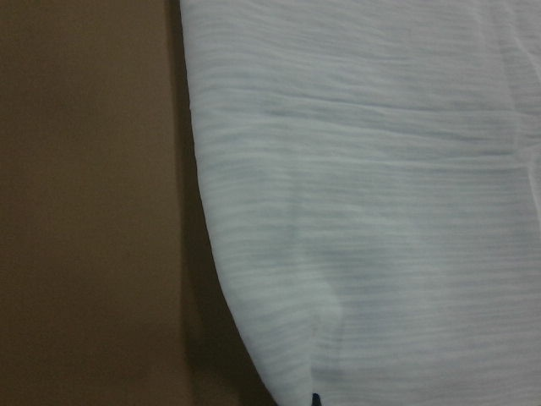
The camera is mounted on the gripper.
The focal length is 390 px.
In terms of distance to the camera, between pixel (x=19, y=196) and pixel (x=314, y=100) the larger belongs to pixel (x=314, y=100).
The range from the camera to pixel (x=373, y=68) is 20.0 cm.
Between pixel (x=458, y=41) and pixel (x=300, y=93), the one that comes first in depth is pixel (x=300, y=93).
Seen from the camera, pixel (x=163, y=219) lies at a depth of 16.1 cm.
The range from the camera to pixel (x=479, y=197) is 20.0 cm.
